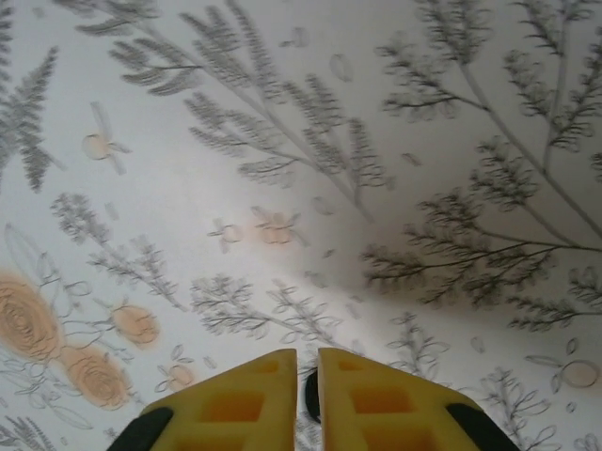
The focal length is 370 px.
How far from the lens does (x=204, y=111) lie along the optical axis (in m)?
0.105

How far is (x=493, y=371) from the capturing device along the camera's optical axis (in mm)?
108

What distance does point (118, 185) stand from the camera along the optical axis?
0.120m

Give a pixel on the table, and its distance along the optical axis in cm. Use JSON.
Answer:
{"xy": [283, 141], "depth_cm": 10.2}

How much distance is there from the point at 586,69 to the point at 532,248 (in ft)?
0.142

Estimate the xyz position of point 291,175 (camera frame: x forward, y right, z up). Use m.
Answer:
(0.105, -0.004, 0.014)

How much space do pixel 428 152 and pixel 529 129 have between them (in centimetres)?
2.3

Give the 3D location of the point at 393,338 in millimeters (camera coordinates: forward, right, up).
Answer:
(113, 28, -35)

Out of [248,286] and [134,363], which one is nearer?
[248,286]

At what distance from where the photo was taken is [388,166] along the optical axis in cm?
9.8

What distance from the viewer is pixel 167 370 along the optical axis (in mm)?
140

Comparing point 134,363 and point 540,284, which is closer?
point 540,284

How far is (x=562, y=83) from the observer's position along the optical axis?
0.083m

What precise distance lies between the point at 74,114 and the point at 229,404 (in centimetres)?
10.1

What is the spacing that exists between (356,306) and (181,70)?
86 mm

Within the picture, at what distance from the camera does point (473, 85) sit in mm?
87

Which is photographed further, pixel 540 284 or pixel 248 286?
pixel 248 286

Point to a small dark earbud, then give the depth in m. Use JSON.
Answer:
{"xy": [308, 397], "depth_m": 0.118}

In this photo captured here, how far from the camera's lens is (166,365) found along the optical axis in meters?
0.140
